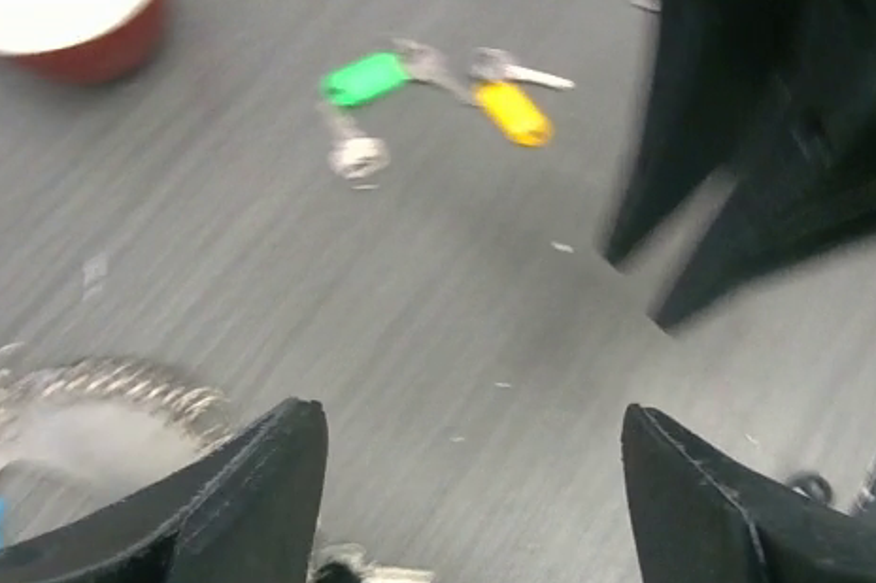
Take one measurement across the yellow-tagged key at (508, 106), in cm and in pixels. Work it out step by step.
True size ≈ 4.6 cm
Edges: (489, 84), (542, 145)
Size in pixels = √((542 − 489)² + (145 − 84)²) = 81 px
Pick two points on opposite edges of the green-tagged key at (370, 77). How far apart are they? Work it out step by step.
True size ≈ 4.6 cm
Edges: (326, 97), (400, 64)
Size in pixels = √((400 − 326)² + (97 − 64)²) = 81 px
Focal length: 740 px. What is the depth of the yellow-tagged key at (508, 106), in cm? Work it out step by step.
Depth = focal length × true size / size in pixels = 740 × 4.6 / 81 = 42.0 cm
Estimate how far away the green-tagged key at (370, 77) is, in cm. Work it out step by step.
Depth = focal length × true size / size in pixels = 740 × 4.6 / 81 = 42.0 cm
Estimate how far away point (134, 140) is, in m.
0.40
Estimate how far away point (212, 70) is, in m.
0.41
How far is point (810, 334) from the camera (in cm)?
37.9
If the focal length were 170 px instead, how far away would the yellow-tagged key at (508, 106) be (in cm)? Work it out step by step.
Depth = focal length × true size / size in pixels = 170 × 4.6 / 81 = 9.7 cm
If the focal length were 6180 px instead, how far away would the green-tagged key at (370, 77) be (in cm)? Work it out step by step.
Depth = focal length × true size / size in pixels = 6180 × 4.6 / 81 = 351.0 cm
